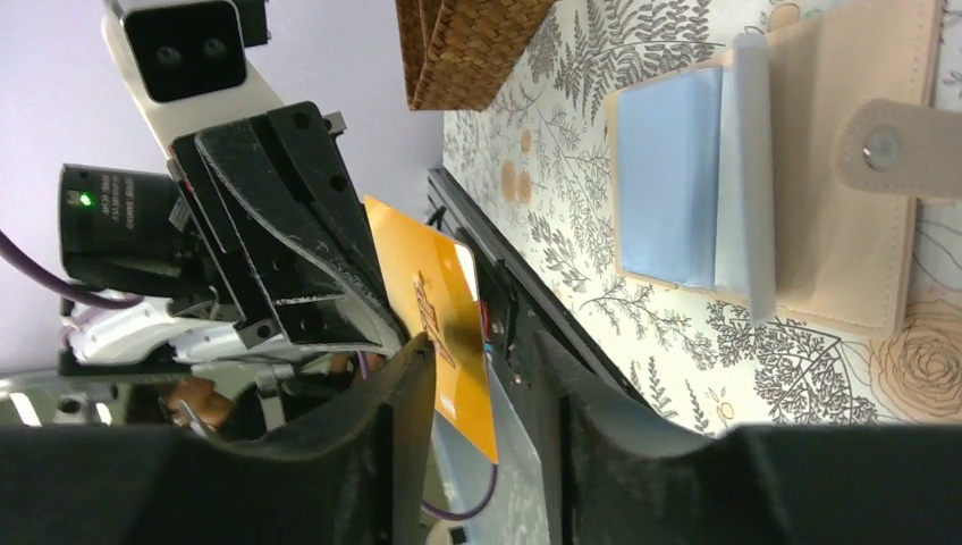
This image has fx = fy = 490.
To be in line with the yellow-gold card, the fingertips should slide 15 millimetres left.
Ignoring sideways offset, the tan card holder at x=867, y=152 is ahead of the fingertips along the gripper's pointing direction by 15 millimetres.
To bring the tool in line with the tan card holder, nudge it right.
